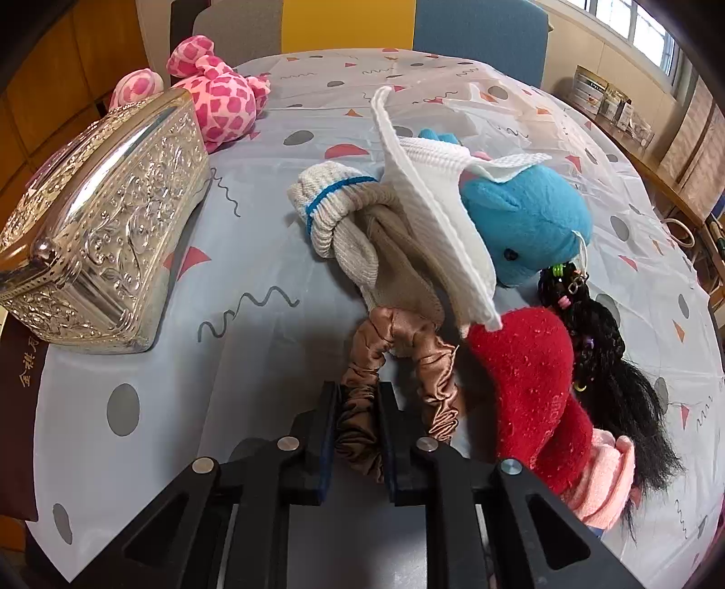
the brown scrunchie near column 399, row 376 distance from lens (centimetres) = 11.8
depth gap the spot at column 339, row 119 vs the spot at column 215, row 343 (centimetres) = 12.2
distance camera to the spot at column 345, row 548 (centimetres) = 8.1
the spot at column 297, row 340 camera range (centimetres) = 12.3
